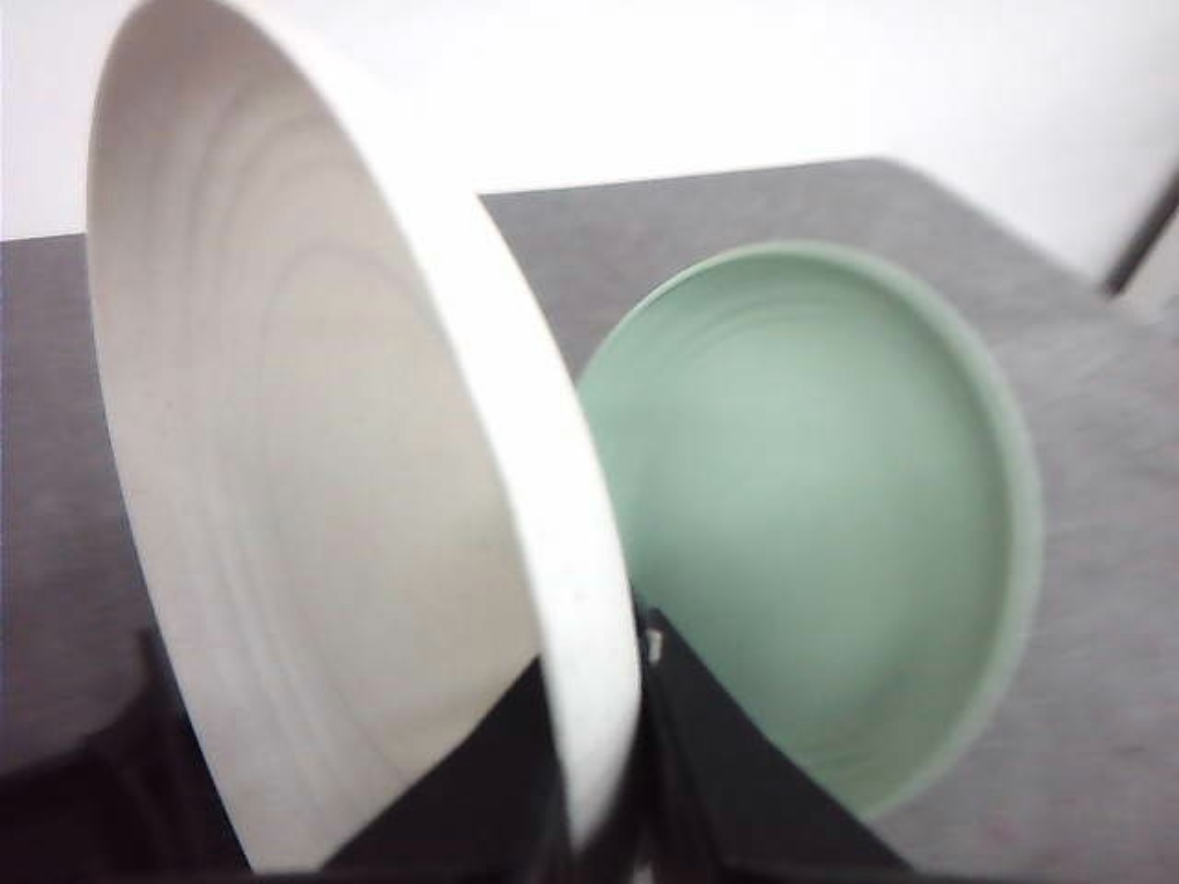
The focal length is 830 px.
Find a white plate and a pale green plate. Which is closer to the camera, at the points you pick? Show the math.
White plate: pixel (365, 492), depth ≈ 18.3 cm
Pale green plate: pixel (817, 452), depth ≈ 30.6 cm
Comparison: 18.3 < 30.6
Closer: white plate
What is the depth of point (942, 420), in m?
0.268
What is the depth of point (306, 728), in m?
0.218
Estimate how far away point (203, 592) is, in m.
0.233
